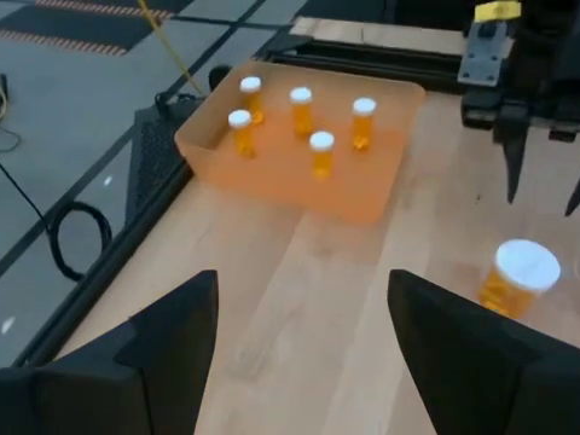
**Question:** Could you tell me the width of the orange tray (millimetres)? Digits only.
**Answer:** 257

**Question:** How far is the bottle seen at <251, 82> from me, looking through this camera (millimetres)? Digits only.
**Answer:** 512

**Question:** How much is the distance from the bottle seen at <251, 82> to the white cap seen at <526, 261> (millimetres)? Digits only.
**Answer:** 373

